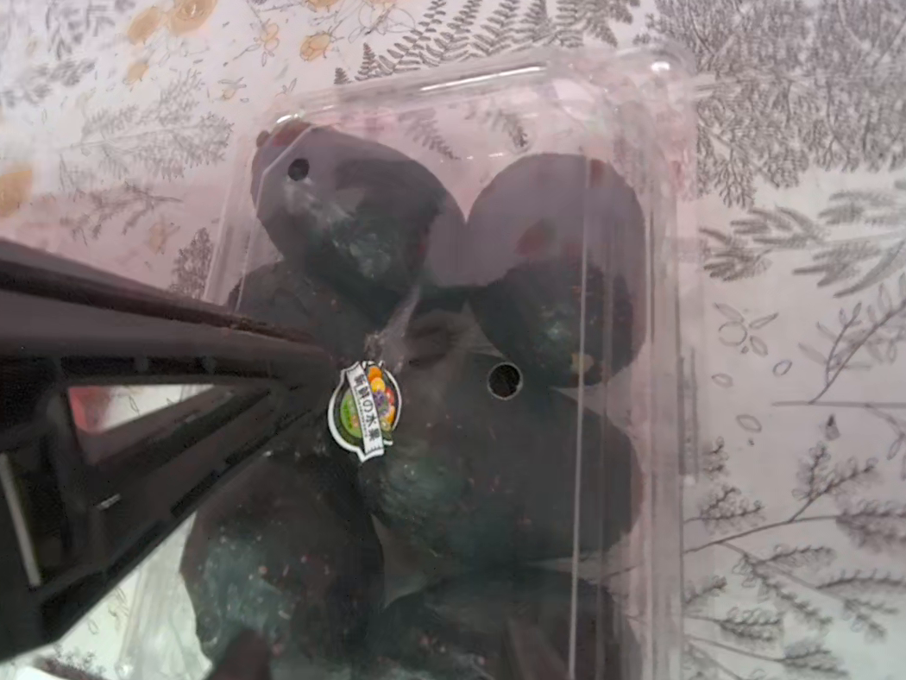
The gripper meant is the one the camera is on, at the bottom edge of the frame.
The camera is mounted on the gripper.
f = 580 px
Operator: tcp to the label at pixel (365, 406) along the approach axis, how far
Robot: 2.5 in
